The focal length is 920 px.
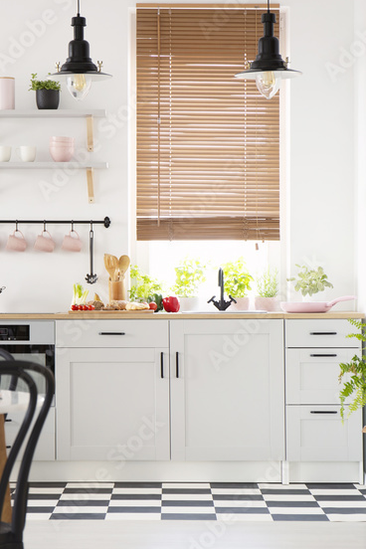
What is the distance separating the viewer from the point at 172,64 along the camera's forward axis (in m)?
5.68

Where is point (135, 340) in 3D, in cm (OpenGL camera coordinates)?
(-26, -36, -507)

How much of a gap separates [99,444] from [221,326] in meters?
0.93

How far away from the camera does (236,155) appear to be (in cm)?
569

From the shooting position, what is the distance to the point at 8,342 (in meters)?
5.03

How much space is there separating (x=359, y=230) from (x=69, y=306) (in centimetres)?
177

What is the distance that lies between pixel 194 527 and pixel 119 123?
8.38 ft

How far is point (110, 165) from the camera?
5.59m

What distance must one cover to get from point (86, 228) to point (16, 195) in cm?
46

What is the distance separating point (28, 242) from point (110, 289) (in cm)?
62

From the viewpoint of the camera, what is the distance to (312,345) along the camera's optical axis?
507cm

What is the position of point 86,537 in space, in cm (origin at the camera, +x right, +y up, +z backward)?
(-42, -114, -394)

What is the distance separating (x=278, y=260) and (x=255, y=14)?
1470 millimetres

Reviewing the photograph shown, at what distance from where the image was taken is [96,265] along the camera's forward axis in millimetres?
5545

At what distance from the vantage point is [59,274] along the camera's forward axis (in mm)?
5537

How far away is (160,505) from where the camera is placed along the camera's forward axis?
180 inches

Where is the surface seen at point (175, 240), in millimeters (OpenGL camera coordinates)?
(-46, 207, -5657)

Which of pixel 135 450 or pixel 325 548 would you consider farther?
pixel 135 450

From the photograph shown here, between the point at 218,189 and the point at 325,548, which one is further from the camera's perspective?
the point at 218,189

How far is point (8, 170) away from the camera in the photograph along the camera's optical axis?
18.2 ft
